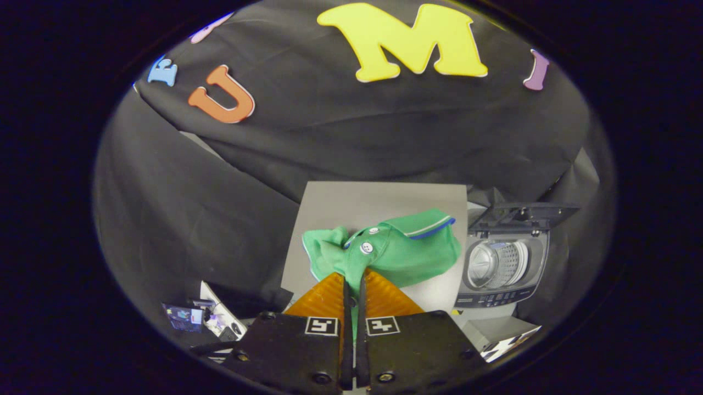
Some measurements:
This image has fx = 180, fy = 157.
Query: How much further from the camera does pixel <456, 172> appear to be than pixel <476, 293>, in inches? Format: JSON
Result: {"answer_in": 16.2}
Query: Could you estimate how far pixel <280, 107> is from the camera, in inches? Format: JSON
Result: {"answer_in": 19.2}
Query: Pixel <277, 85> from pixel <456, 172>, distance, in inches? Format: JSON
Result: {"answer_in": 35.2}
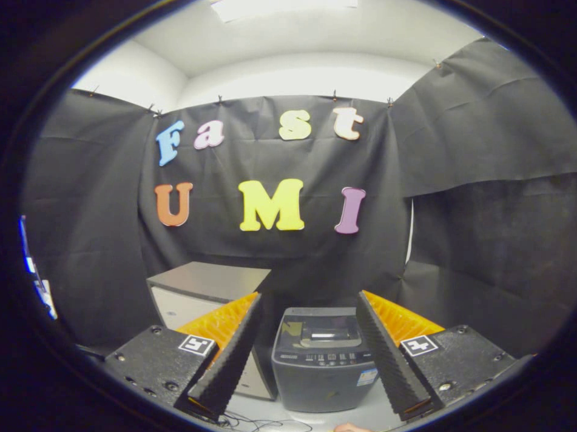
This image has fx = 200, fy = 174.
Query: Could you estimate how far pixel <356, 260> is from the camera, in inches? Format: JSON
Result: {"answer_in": 40.4}
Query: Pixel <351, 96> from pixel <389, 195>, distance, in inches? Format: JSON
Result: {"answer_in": 30.9}
